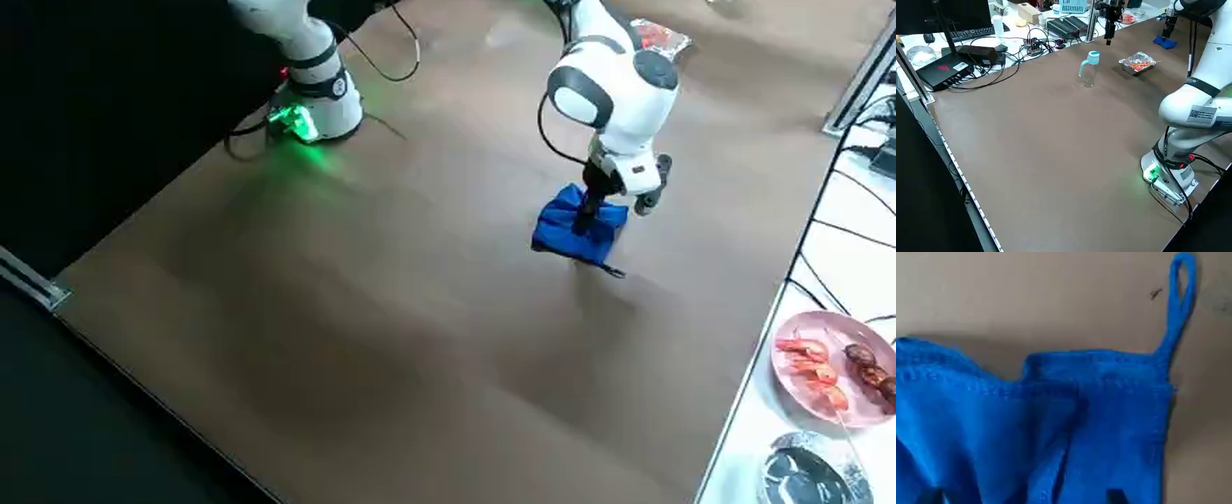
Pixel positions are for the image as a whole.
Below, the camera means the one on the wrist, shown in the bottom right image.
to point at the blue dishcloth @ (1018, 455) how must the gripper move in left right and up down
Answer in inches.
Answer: left 0.1 in; up 0.9 in
